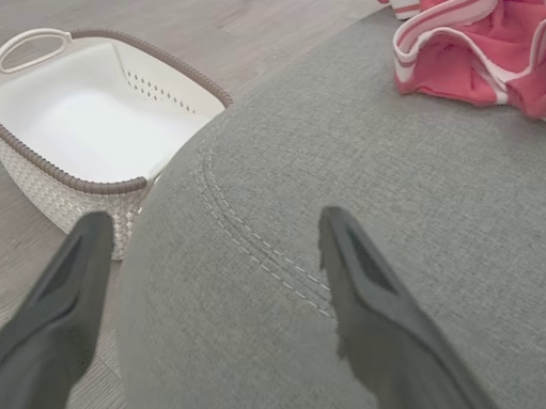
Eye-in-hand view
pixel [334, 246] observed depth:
3.7 inches
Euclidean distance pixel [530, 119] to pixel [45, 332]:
10.3 inches
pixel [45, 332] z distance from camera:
2.9 inches
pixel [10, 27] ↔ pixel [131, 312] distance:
35.3 inches
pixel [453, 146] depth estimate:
10.1 inches
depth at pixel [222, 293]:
9.2 inches
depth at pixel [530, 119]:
10.7 inches
